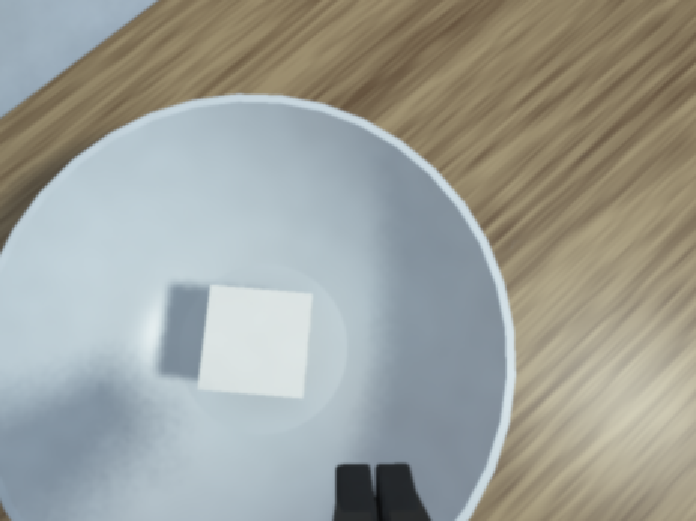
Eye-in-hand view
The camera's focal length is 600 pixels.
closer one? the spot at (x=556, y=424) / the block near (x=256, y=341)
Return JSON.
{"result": "block near (x=256, y=341)"}

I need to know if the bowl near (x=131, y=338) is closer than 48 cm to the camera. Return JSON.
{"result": true}

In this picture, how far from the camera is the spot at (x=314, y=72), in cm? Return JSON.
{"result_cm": 29.7}

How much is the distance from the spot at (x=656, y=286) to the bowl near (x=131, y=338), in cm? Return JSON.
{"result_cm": 24.4}

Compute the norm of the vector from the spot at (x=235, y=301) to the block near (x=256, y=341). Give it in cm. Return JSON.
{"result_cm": 1.8}

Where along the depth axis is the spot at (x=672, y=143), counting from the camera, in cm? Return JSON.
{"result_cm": 30.1}

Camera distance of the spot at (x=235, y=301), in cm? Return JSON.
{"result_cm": 23.5}

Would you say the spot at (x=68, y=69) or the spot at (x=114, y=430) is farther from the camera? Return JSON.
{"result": "spot at (x=68, y=69)"}

